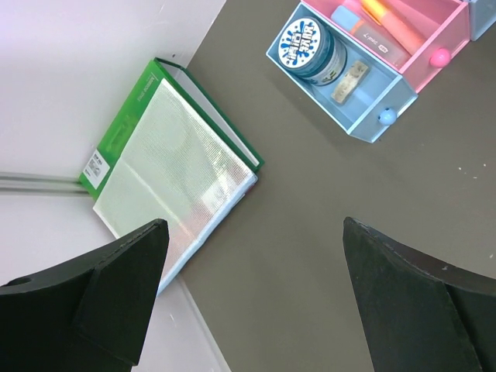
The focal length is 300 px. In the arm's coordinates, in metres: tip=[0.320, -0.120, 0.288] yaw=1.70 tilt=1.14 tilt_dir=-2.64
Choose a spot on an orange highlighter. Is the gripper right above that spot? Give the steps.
Orange highlighter: at (391, 21)
Where the gripper would land: (394, 227)
Offset right in the image: about 0.021 m
Offset up in the image: about 0.237 m
Image right, in the arm's axes = (cos(yaw), sin(yaw)) = (cos(1.70), sin(1.70)) = (-0.129, 0.992)
Image up, in the arm's axes = (-sin(yaw), cos(yaw)) = (-0.992, -0.129)
Move = offset right * image right + offset up * image up = 0.021 * (-0.129, 0.992) + 0.237 * (-0.992, -0.129) = (-0.238, -0.010) m
Target = tip + move = (0.320, -0.120) + (-0.238, -0.010) = (0.082, -0.130) m
Distance to move = sqrt((-0.238)^2 + (-0.010)^2) = 0.238 m
Lined up (within 0.02 m)? 0.238 >= 0.02, so no
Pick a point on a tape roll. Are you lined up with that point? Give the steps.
Tape roll: at (311, 49)
Where the gripper would land: (394, 227)
Offset right in the image: about -0.057 m
Offset up in the image: about 0.206 m
Image right, in the arm's axes = (cos(yaw), sin(yaw)) = (cos(1.70), sin(1.70)) = (-0.129, 0.992)
Image up, in the arm's axes = (-sin(yaw), cos(yaw)) = (-0.992, -0.129)
Move = offset right * image right + offset up * image up = -0.057 * (-0.129, 0.992) + 0.206 * (-0.992, -0.129) = (-0.197, -0.083) m
Target = tip + move = (0.320, -0.120) + (-0.197, -0.083) = (0.123, -0.203) m
Distance to move = sqrt((-0.197)^2 + (-0.083)^2) = 0.214 m
Lined up (within 0.02 m)? 0.214 >= 0.02, so no
